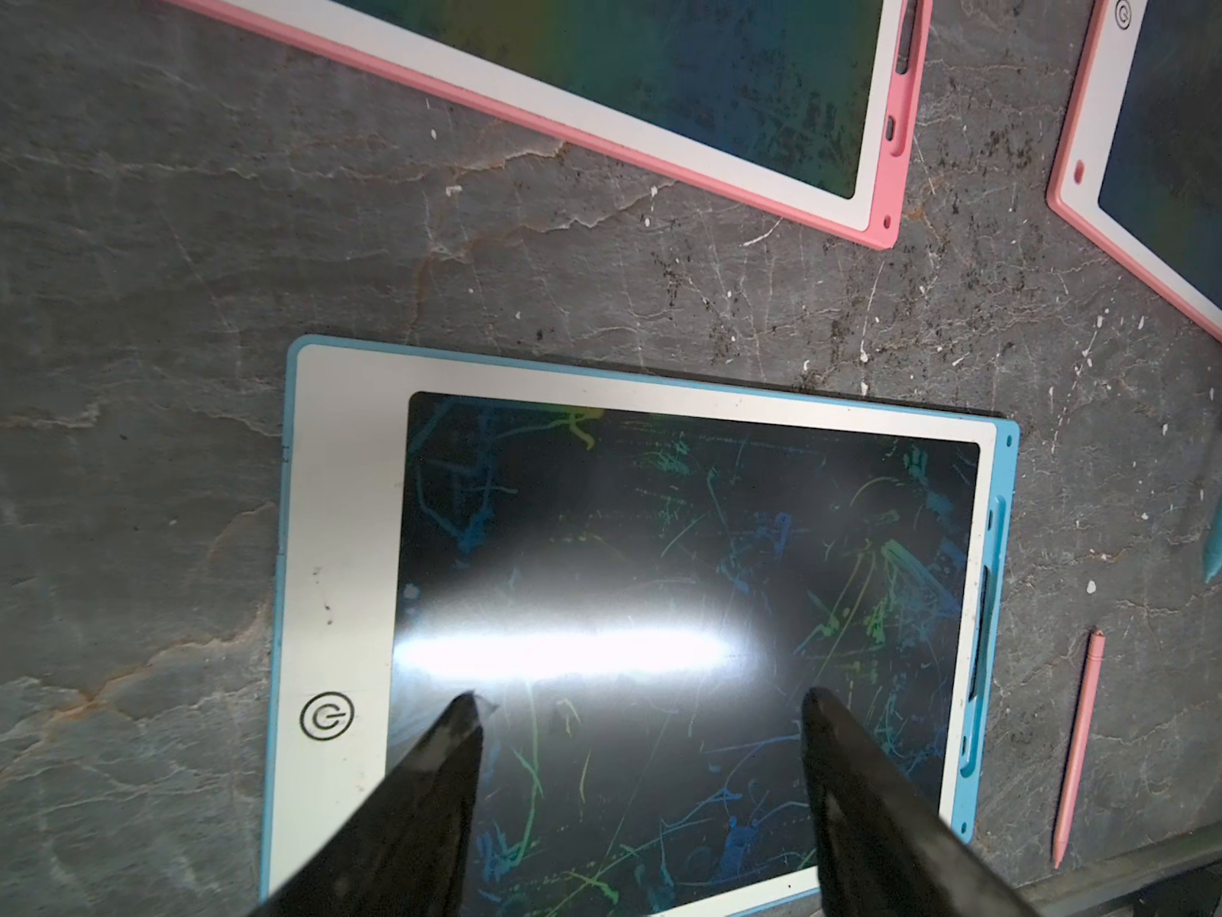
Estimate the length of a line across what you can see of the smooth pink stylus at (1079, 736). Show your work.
Physical span ≈ 12.0 cm
Edge pixels: (1056, 867), (1099, 629)
Apparent span = sqrt((1099 - 1056)^2 + (867 - 629)^2) = 242 px
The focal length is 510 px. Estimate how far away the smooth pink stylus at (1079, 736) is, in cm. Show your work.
Depth = focal length * physical span / apparent span = 510 * 12.0 / 242 = 25.3 cm
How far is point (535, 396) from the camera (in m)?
0.16
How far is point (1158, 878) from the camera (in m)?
0.30
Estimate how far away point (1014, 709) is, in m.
0.25
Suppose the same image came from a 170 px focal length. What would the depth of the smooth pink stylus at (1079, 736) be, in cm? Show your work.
Depth = focal length * physical span / apparent span = 170 * 12.0 / 242 = 8.4 cm
